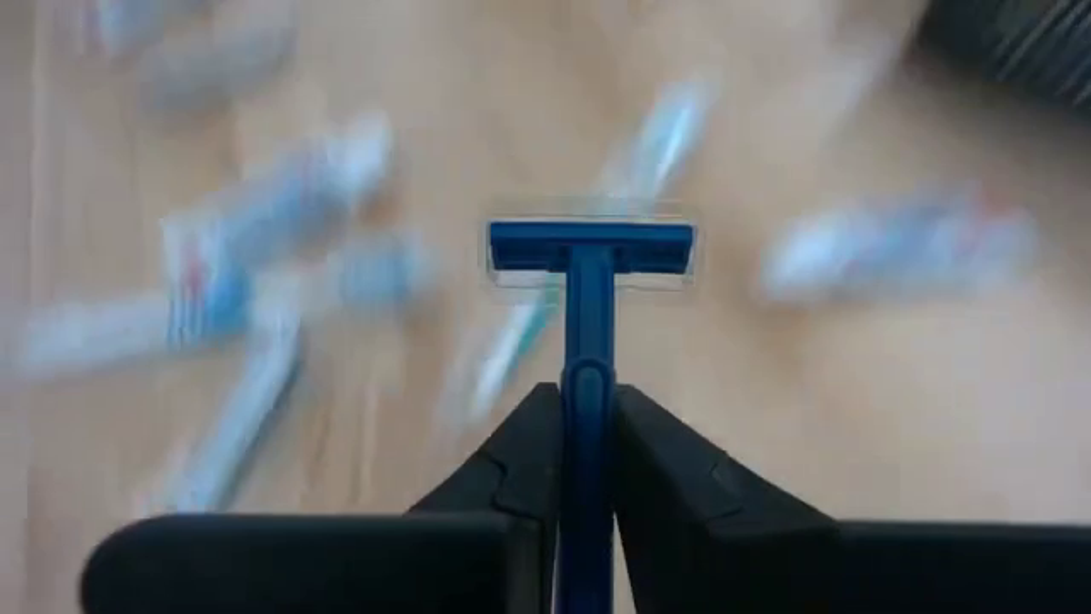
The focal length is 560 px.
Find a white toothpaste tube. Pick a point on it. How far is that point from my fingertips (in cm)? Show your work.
Where the fingertips would meet: pixel (594, 404), depth ≈ 10.9 cm
White toothpaste tube: pixel (941, 239), depth ≈ 22.7 cm
Ahead = object depth − fingertip depth = 22.7 − 10.9 = 11.8 cm
Right of the fingertips ≈ 15.5 cm
Down from the fingertips ≈ -4.8 cm
Distance = √(ahead² + right² + down²) = √(11.8² + 15.5² + (-4.8)²) = 20.1 cm
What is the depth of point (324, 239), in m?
0.24
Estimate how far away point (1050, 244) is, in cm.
22.5
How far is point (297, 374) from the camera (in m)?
0.20
